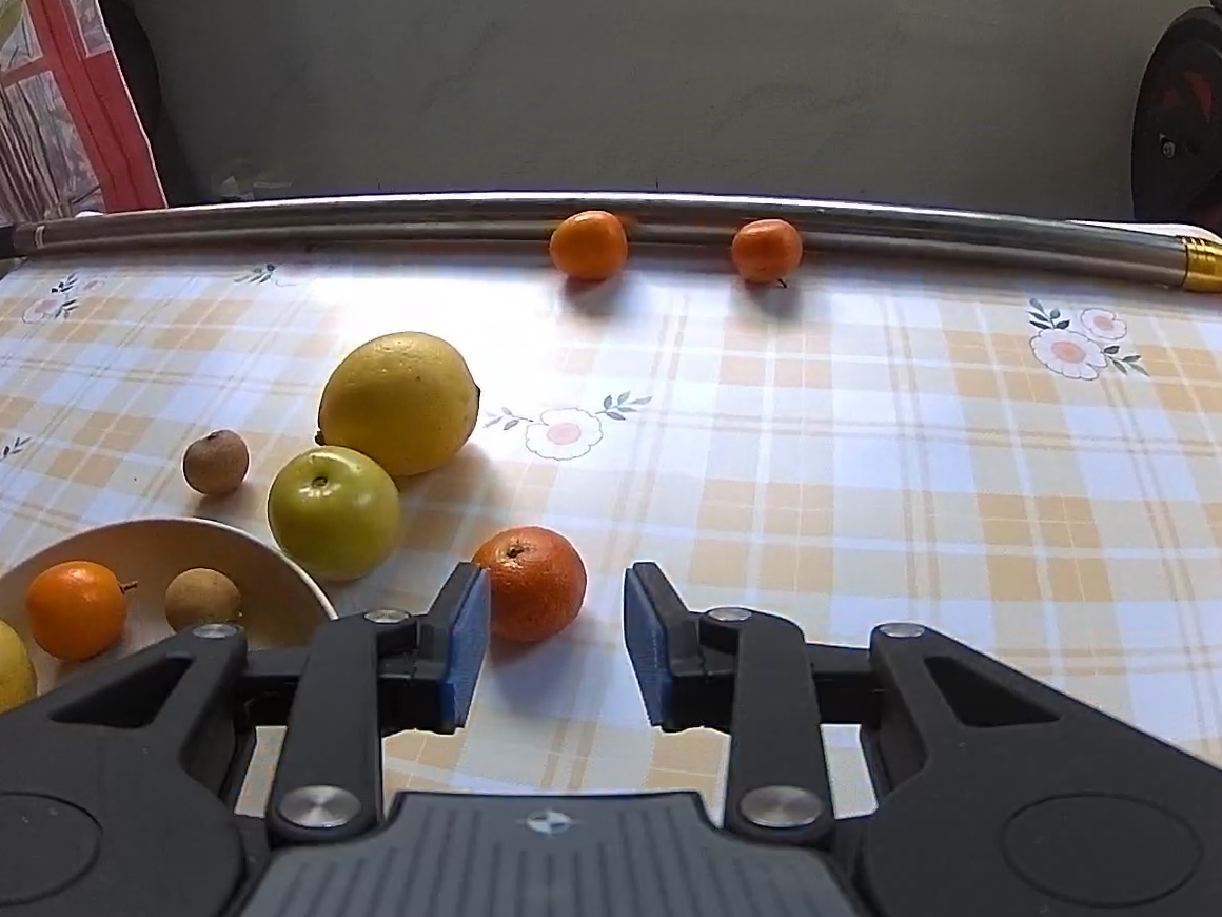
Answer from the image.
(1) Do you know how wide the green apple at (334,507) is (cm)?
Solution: about 4.6 cm
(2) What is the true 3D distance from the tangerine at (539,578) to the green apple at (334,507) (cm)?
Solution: about 7.2 cm
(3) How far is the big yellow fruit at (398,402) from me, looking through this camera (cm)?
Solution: about 27.4 cm
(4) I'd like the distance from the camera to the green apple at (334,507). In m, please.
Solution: about 0.248 m
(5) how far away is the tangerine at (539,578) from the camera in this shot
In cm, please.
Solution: about 22.7 cm
